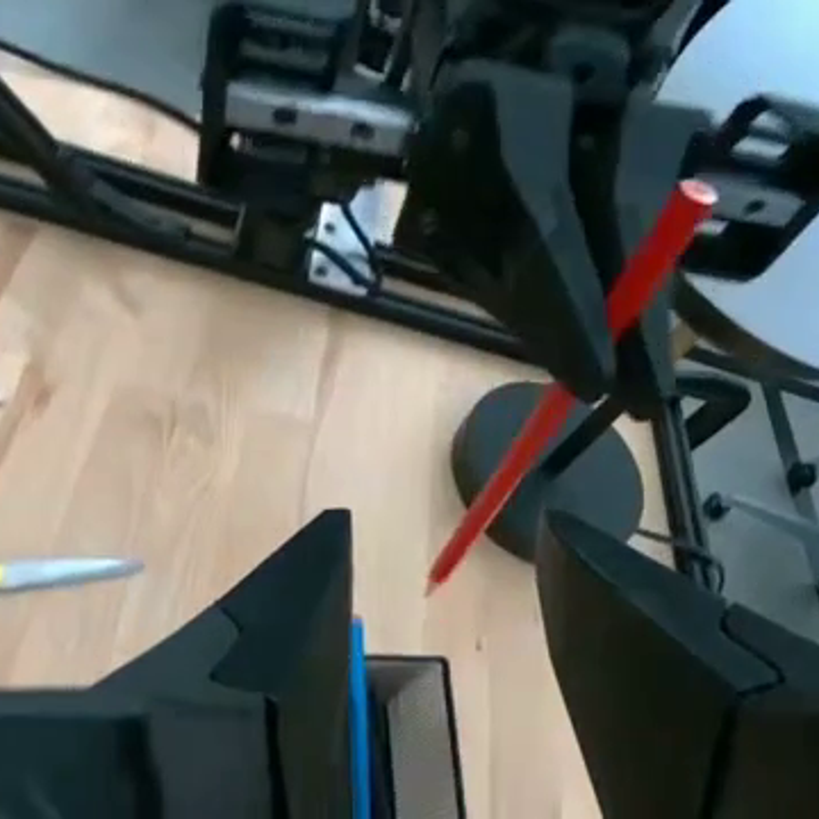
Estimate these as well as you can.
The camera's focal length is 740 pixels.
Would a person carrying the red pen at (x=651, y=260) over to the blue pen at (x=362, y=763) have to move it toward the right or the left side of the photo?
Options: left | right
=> left
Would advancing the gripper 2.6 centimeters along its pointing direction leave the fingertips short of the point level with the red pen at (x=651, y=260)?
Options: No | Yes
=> Yes
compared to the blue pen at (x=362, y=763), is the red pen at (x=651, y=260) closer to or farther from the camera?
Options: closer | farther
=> closer
